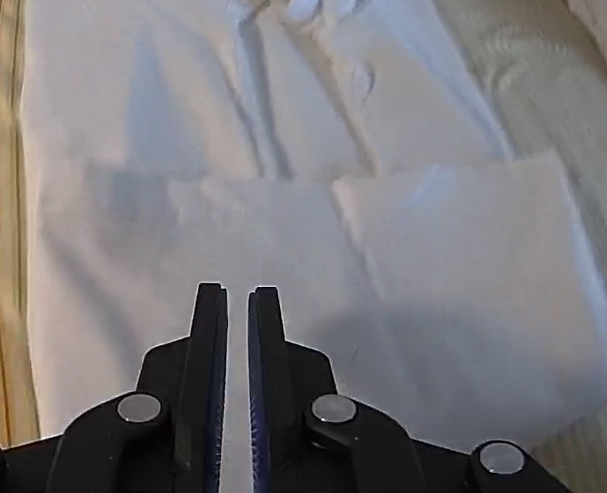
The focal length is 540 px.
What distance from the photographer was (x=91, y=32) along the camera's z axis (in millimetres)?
196

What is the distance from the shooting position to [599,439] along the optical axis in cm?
20.9

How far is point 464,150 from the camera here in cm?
24.9

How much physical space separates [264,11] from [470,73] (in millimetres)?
122

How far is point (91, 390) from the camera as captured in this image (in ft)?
0.43

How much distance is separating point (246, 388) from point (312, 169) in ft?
0.33

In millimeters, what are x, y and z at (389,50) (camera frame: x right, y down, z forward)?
(46, -98, 262)

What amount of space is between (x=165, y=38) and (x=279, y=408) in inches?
6.96

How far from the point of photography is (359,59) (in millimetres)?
251

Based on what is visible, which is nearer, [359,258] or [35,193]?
[35,193]

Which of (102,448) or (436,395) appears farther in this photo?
(436,395)

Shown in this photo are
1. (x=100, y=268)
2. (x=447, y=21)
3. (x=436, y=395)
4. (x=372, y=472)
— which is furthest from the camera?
(x=447, y=21)

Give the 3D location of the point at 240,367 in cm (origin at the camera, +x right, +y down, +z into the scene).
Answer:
(-1.7, 3.4, 14.7)

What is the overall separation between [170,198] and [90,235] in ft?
0.10

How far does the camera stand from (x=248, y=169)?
0.641 feet

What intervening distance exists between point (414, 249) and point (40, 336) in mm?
132

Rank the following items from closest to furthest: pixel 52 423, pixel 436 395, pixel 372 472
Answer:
1. pixel 372 472
2. pixel 52 423
3. pixel 436 395

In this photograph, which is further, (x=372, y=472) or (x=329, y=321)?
(x=329, y=321)

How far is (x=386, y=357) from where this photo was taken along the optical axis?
172 mm

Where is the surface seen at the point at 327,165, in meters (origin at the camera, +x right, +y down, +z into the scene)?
(0.010, -0.032, 0.215)

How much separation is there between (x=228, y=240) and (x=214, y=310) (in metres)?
0.07

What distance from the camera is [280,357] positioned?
3.70 inches

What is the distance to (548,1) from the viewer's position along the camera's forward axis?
0.41 metres
